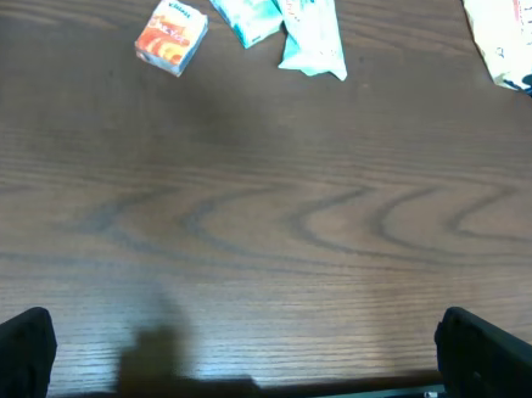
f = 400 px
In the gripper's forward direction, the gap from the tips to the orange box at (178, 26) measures 39 centimetres.
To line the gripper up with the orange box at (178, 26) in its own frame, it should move 7 centimetres to the left and 5 centimetres up.
